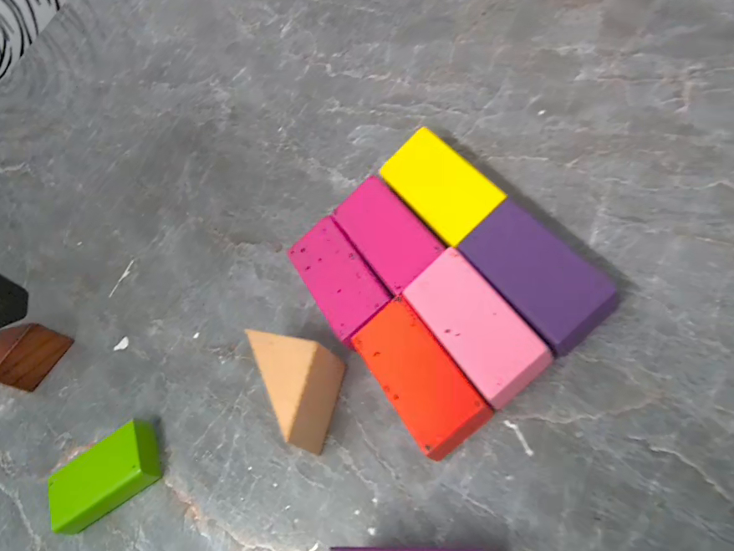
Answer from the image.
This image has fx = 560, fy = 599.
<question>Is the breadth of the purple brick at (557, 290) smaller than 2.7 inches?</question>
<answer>yes</answer>
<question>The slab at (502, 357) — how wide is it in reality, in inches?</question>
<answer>1.1 inches</answer>
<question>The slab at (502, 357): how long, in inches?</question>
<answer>2.4 inches</answer>
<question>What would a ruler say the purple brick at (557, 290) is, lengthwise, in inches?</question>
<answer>2.4 inches</answer>
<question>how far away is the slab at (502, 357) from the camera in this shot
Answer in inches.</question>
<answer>8.5 inches</answer>
